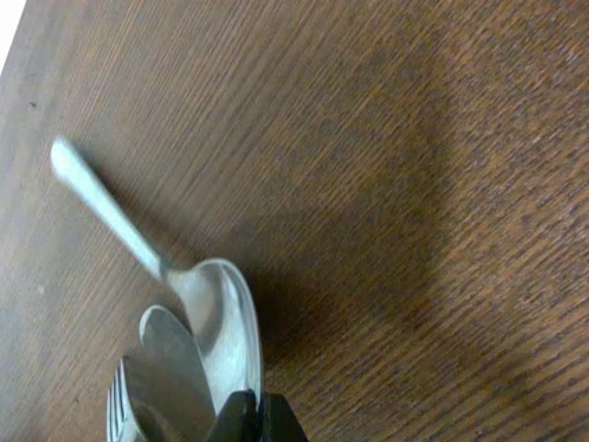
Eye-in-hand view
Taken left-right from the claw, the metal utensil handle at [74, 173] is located 3.5 inches to the left.
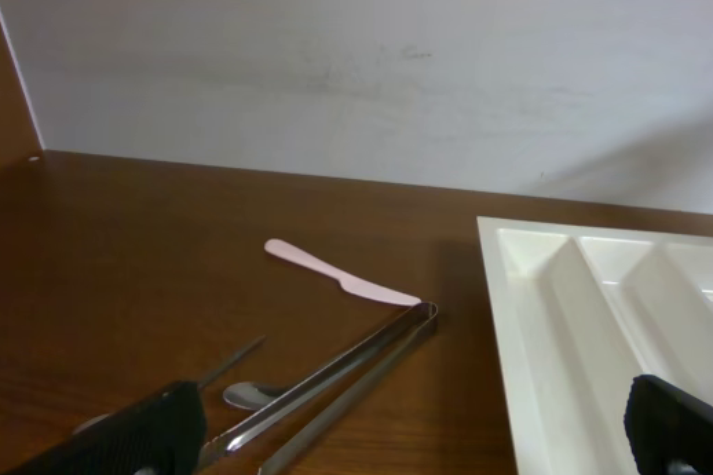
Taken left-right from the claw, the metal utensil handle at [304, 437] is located 2.7 inches to the left.
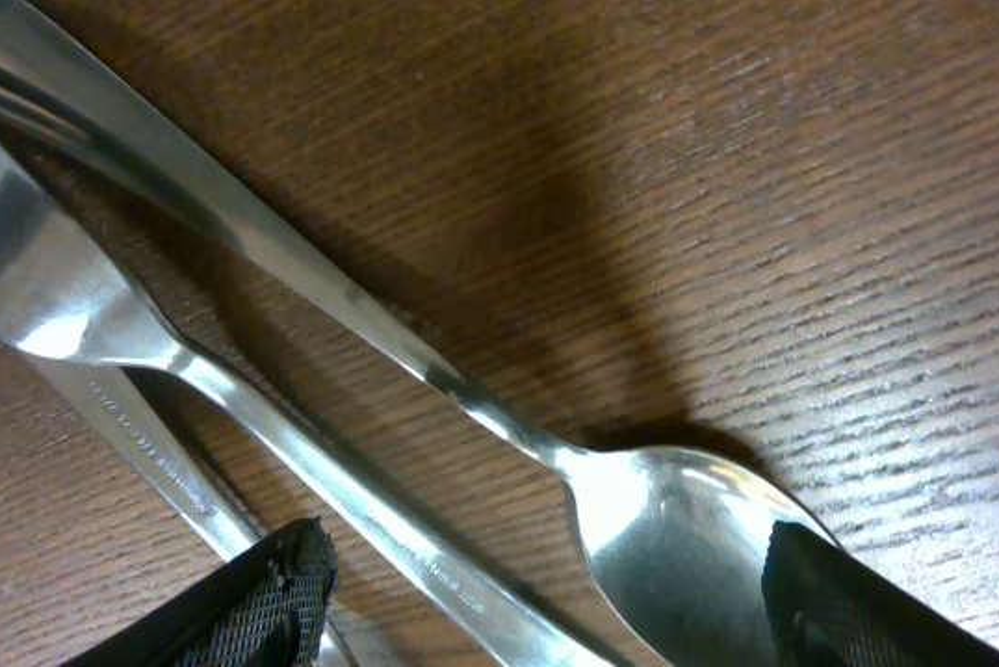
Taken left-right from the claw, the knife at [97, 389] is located 3.3 inches to the left.
